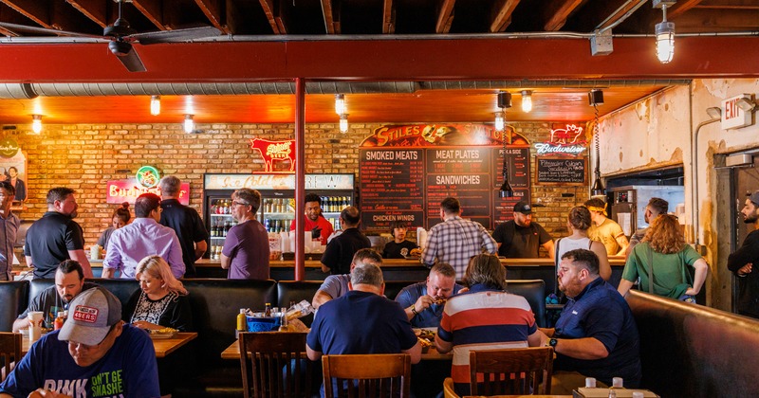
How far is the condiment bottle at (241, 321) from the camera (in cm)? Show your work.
Opposite edges: (244, 308), (235, 337)
Actual size ≈ 19.7 cm
Size in pixels = √((244 − 235)² + (337 − 308)²) = 30 px
Focal length ≈ 600 px
Distance = focal length × actual size / size in pixels = 600 × 19.7 / 30 = 394.0 cm
